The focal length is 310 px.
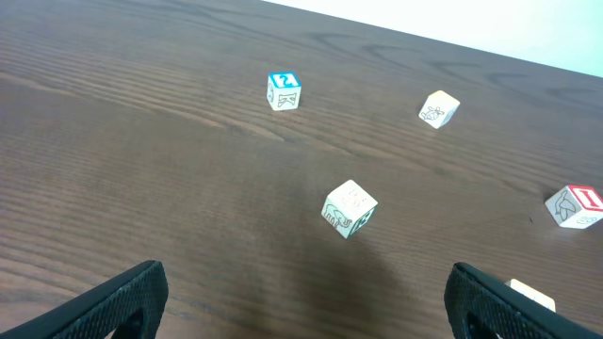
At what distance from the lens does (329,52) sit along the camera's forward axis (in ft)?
1.493

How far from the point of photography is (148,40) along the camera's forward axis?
15.72 inches

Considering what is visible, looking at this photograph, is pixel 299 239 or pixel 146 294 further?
pixel 299 239

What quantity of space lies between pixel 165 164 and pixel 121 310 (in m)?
0.216

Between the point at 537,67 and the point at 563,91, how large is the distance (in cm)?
7.6

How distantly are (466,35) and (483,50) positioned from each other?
0.159 ft

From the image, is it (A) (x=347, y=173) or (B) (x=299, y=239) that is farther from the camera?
(A) (x=347, y=173)

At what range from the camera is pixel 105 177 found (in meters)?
0.252

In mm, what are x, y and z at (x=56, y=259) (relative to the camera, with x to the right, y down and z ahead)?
(-167, 60, 204)

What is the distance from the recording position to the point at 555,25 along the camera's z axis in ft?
1.767

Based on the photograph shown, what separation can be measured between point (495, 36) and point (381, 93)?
0.331m

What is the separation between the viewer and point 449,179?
12.48 inches

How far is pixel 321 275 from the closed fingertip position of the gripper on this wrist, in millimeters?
140

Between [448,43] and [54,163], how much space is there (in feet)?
1.960

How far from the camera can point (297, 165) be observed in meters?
0.296

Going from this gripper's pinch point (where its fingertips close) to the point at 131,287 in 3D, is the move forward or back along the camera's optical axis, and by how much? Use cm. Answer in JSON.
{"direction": "back", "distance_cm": 1.8}

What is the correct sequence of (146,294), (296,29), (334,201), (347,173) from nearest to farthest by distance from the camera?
1. (146,294)
2. (334,201)
3. (347,173)
4. (296,29)

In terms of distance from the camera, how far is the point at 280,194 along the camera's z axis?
0.269 meters

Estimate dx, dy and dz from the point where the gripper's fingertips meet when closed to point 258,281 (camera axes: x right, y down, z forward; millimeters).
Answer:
(-31, 45, 122)

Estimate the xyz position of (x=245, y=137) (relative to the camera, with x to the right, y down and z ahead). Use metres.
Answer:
(-0.059, -0.033, 0.310)

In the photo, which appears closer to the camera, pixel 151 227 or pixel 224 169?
pixel 151 227

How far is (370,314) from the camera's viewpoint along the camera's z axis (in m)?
0.214

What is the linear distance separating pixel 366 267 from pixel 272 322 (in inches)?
3.24

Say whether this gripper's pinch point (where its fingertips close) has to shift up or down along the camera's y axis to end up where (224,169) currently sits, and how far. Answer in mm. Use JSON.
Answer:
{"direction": "up", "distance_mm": 34}

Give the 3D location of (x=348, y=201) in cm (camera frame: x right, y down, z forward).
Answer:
(3.4, 2.4, 23.9)

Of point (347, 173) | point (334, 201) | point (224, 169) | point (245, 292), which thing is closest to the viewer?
point (245, 292)

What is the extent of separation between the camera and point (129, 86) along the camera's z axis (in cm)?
33.3
